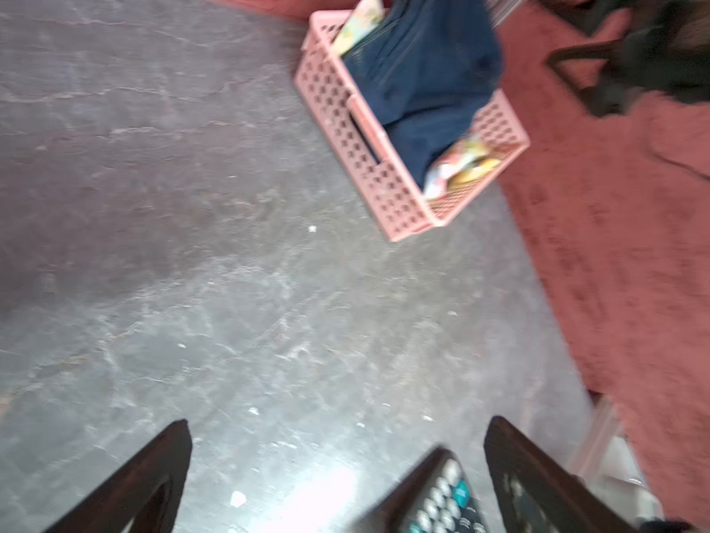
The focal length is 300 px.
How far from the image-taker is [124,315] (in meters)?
0.221

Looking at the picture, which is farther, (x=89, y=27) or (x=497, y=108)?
(x=497, y=108)

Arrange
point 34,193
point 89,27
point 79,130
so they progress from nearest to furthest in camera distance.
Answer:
point 34,193 < point 79,130 < point 89,27

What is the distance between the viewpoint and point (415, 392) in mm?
361

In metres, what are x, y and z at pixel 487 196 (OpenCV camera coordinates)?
(0.247, -0.125, 0.579)

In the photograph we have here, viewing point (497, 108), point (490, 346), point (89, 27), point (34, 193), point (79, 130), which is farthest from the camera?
point (497, 108)

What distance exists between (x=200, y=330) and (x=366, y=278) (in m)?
0.190

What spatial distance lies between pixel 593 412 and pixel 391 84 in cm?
64.5

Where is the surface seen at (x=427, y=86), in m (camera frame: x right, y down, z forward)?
(0.104, -0.246, 0.442)

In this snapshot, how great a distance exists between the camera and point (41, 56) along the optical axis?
0.765ft

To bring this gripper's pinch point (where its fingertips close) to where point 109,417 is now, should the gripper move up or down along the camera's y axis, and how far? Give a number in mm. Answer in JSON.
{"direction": "down", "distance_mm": 50}

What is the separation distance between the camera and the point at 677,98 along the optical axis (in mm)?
243

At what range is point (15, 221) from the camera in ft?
0.653

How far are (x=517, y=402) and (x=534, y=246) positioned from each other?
329 millimetres

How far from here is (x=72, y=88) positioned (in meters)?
0.240

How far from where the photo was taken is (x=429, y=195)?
38.9cm

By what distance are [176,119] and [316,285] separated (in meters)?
0.209

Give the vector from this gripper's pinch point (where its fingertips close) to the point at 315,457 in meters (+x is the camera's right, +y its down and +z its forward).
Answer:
(-0.031, 0.115, 0.181)

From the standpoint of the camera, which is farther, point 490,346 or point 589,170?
point 589,170

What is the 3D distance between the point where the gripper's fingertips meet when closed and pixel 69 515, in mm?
65

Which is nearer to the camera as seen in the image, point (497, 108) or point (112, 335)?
point (112, 335)

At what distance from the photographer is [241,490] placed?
0.775 ft

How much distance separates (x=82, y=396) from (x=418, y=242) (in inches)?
15.21

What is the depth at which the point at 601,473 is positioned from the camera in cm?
53.6

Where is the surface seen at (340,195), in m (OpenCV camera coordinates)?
(-0.019, -0.084, 0.377)

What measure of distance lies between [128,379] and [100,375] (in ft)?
0.057

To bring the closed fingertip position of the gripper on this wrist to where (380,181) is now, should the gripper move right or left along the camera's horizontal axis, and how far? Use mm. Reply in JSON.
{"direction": "right", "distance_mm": 35}
